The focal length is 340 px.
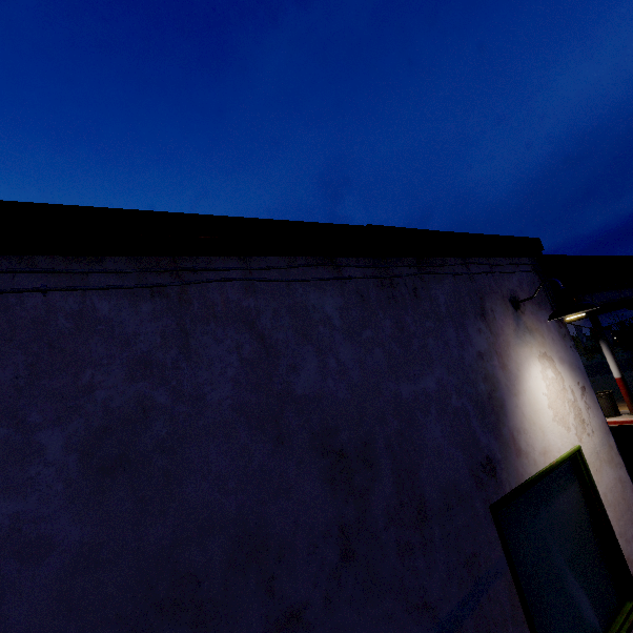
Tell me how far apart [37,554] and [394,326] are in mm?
2543

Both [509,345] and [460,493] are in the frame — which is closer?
[460,493]

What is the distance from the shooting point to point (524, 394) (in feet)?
11.5

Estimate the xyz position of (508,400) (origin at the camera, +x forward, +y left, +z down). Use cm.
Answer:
(336, -190, 83)

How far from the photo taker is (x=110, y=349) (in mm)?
1780

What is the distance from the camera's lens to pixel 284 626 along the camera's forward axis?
179cm

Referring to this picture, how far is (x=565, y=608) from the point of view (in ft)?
9.63

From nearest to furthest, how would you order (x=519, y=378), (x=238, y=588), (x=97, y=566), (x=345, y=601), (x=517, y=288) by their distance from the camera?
(x=97, y=566)
(x=238, y=588)
(x=345, y=601)
(x=519, y=378)
(x=517, y=288)

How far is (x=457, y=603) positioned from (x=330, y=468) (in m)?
1.36

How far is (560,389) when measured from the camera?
391 centimetres

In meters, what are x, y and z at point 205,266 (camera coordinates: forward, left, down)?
(2.19, 0.73, -0.33)

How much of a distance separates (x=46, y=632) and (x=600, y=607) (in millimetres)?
4417

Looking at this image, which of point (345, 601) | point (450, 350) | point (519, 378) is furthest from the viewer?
point (519, 378)

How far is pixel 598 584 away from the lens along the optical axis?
3.26 meters

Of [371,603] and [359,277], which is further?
[359,277]

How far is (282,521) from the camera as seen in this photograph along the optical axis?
1945 mm

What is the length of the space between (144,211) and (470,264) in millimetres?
3271

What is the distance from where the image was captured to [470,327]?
3417 mm

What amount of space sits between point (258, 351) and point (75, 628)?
1.48 meters

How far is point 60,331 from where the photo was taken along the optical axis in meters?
1.69

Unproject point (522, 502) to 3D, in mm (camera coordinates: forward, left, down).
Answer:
(3079, -1872, 1692)

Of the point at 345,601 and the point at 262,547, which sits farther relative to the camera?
the point at 345,601

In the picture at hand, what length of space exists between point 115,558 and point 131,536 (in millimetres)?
98
